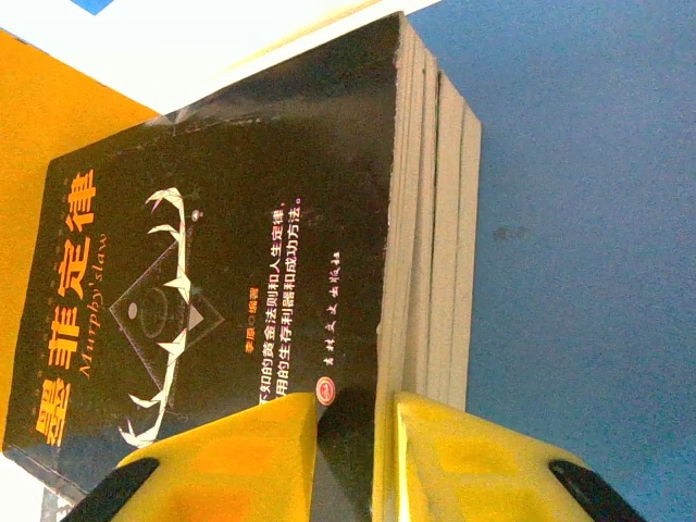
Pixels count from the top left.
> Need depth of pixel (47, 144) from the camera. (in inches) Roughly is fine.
9
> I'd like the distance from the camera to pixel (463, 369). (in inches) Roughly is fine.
5
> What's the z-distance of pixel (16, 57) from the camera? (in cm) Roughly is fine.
21
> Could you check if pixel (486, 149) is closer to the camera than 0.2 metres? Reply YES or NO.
YES
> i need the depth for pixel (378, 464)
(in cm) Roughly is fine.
8
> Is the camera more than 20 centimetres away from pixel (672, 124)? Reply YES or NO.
NO
